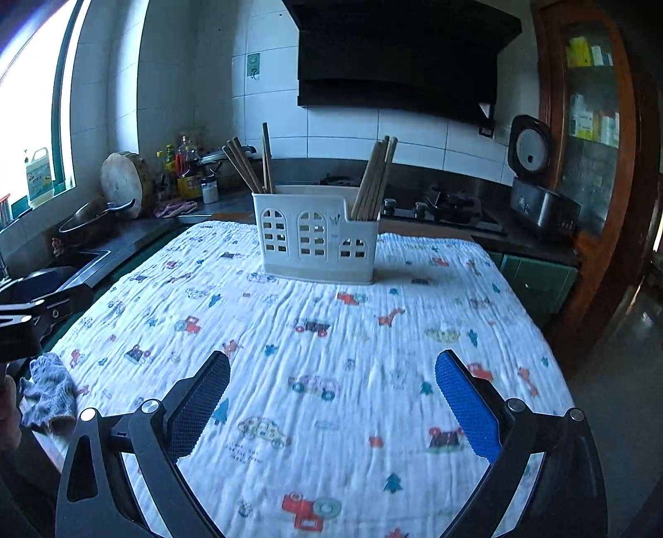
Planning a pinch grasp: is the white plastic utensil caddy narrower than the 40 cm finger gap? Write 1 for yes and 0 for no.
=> 1
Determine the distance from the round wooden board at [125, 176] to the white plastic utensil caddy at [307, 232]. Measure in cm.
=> The distance is about 86.1 cm.
